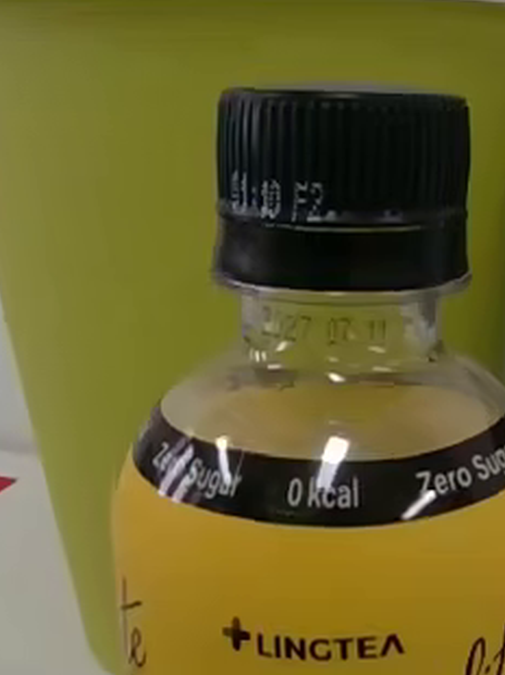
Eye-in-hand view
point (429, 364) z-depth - 4.2 inches
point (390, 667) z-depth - 3.6 inches
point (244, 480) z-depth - 3.8 inches
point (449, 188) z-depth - 3.9 inches
